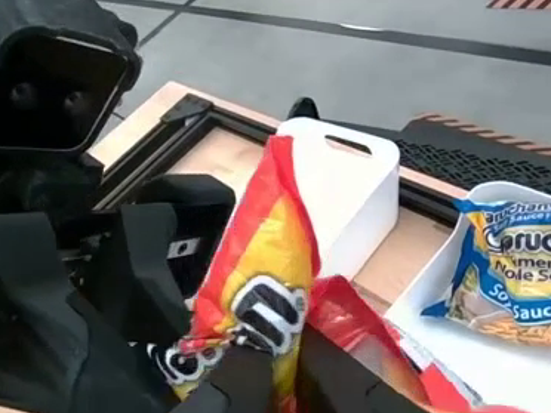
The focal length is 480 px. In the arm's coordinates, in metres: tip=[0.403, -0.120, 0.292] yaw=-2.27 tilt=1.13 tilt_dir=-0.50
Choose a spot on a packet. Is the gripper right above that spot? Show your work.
Packet: pixel (550, 256)
Going straight down, the gripper lands at: (274, 340)
Gap right in the image ~ 0.132 m
Gap up in the image ~ 0.149 m
Image right, in the arm's axes = (cos(yaw), sin(yaw)) = (cos(-2.27), sin(-2.27)) = (-0.644, -0.765)
Image up, in the arm's axes = (-sin(yaw), cos(yaw)) = (0.765, -0.644)
Move = gap right * image right + gap up * image up = 0.132 * (-0.644, -0.765) + 0.149 * (0.765, -0.644) = (0.029, -0.197) m
New position = tip + move = (0.403, -0.120) + (0.029, -0.197) = (0.432, -0.317) m
Length of the move = sqrt(0.029**2 + (-0.197)**2) = 0.199 m
Lined up (within 0.02 m)? 0.199 >= 0.02, so no
